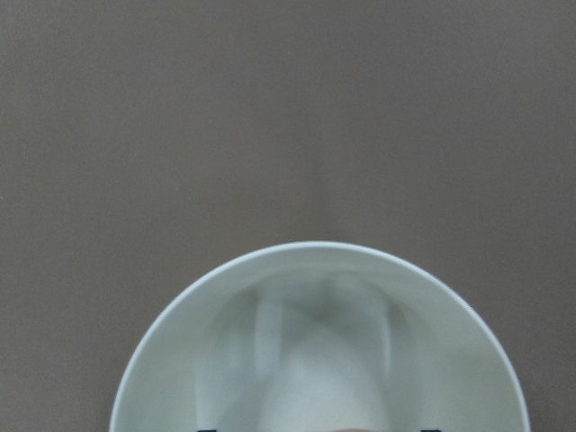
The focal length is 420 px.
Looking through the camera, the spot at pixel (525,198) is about 17.0 cm away.
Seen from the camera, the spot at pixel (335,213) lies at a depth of 16.9 cm.
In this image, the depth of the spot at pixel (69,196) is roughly 16.9 cm.
